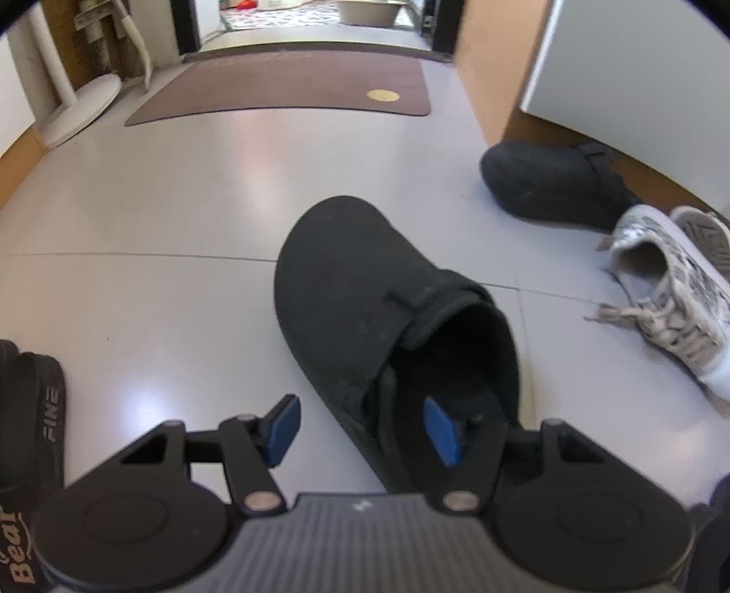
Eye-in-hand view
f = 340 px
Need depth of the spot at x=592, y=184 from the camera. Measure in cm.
30.4 centimetres

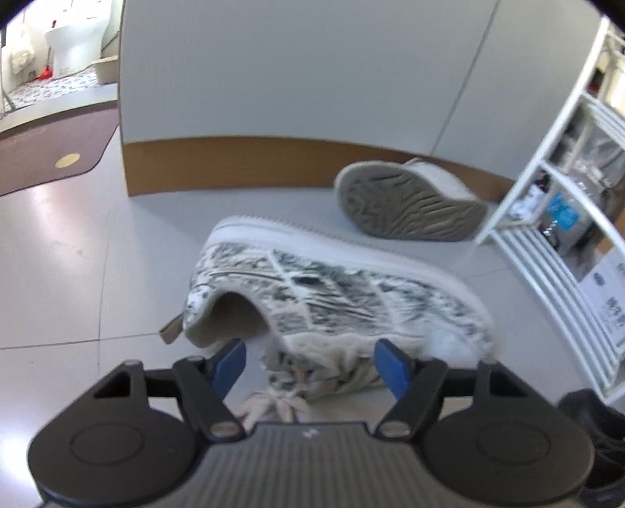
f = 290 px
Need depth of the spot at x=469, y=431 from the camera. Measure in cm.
5.7 centimetres

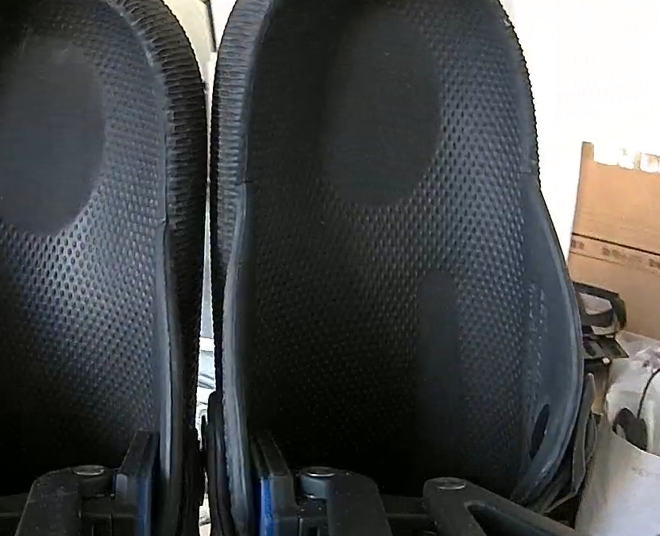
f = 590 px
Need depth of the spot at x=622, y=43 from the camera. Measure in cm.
86.8 centimetres

